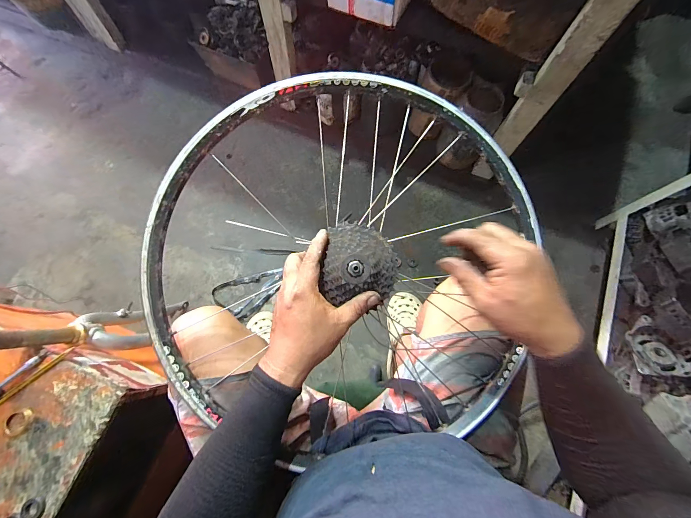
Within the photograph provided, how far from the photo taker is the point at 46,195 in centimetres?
111.0

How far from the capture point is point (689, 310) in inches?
30.68

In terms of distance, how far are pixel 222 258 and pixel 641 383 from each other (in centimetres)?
122.6

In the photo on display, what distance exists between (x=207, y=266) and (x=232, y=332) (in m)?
0.64

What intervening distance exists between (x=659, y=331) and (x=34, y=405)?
51.93 inches

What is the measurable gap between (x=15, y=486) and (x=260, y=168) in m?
0.97

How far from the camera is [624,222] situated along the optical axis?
3.170ft

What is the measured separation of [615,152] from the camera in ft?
3.93

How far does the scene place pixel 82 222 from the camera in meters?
1.08

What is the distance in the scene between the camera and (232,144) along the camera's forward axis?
3.965ft

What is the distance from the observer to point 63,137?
1.21 metres

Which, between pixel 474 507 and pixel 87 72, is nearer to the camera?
pixel 474 507

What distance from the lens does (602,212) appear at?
1.16 metres

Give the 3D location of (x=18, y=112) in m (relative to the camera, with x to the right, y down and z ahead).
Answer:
(-1.290, -0.577, 1.222)

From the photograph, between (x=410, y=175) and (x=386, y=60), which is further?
(x=410, y=175)

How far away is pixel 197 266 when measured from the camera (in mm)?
1050

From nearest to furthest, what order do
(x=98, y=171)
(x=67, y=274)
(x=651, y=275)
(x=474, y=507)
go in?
(x=474, y=507) < (x=651, y=275) < (x=67, y=274) < (x=98, y=171)

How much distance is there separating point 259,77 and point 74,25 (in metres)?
0.83

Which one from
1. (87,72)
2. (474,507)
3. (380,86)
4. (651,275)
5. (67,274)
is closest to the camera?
(474,507)

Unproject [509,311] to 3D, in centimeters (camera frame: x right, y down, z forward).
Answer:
(16.2, 5.2, 30.6)

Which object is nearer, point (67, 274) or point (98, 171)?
point (67, 274)

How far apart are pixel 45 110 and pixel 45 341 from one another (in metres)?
1.23

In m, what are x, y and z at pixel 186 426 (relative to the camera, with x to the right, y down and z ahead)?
(-0.230, 0.242, 0.448)
